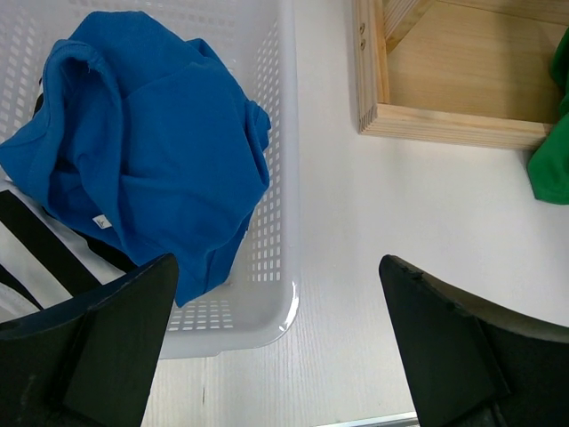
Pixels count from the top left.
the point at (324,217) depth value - 40 cm.
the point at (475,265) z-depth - 43 cm.
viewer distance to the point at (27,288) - 24 cm.
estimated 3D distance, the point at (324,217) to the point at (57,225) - 26 cm.
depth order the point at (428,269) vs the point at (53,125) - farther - The point at (428,269).
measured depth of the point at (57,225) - 27 cm.
